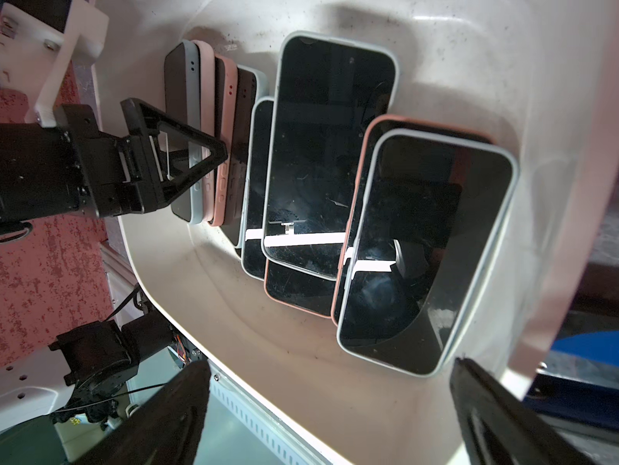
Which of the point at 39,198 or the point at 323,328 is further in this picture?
the point at 323,328

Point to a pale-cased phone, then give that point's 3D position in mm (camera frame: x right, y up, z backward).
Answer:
(425, 250), at (72, -10, -155)

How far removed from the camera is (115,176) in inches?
7.44

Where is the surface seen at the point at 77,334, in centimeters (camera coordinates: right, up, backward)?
(-32.2, -13.3, -38.9)

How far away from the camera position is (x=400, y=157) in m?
0.143

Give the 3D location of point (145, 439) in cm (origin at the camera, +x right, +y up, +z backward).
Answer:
(-4.1, -4.8, -6.9)

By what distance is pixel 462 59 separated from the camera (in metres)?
0.138

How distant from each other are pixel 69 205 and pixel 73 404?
29.9 centimetres

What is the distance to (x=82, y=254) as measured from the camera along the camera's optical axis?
631mm

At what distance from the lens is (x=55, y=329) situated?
0.632 metres

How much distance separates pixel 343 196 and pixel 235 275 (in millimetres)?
196

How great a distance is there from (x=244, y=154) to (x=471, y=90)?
18.2 cm

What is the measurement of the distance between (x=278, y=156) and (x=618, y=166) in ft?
0.543

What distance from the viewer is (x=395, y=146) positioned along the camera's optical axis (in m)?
0.142

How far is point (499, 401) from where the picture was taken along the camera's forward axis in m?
0.070

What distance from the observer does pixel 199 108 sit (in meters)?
0.241

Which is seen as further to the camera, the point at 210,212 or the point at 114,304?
the point at 114,304

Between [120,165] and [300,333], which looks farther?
[300,333]
